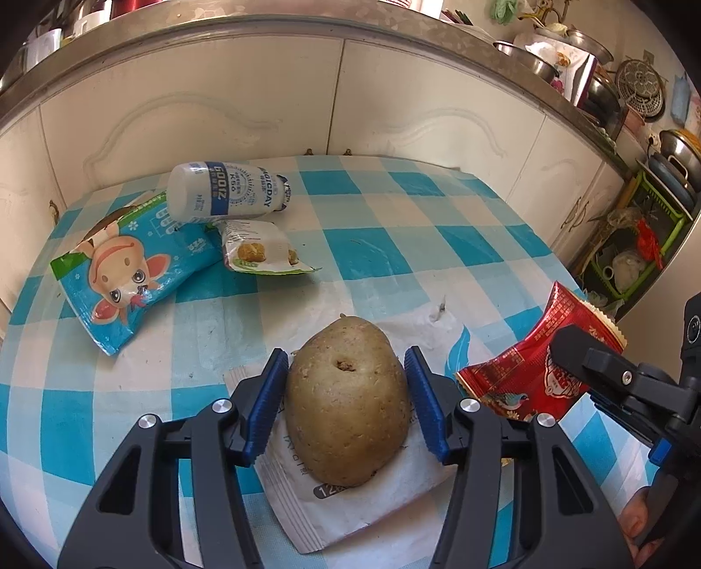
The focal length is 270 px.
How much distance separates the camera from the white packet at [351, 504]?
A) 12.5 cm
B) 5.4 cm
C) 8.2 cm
C
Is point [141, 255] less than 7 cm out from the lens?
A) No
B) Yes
A
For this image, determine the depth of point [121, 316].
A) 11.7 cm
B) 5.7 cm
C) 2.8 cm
A
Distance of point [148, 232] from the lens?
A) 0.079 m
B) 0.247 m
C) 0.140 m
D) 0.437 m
C
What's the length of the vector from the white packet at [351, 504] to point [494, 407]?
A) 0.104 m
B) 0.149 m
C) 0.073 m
C
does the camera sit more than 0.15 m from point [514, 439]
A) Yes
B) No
B
